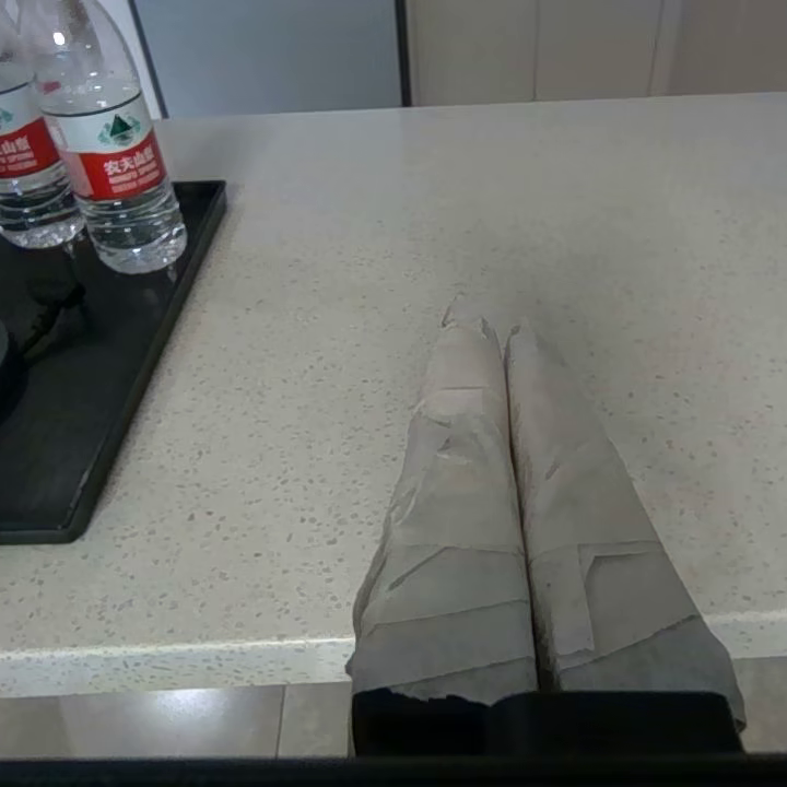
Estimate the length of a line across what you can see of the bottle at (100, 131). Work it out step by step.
True size ≈ 6.1 cm
Edge pixels: (57, 145), (149, 116)
Apparent size = √((149 - 57)² + (145 - 116)²) = 96 px
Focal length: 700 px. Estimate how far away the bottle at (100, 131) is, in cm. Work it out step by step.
Distance = focal length · true size / apparent size = 700 · 6.1 / 96 = 44.5 cm
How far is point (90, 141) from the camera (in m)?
0.446
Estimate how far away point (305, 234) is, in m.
0.517
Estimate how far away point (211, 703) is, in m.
1.129
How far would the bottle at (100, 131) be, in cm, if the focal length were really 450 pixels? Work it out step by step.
Distance = focal length · true size / apparent size = 450 · 6.1 / 96 = 28.6 cm
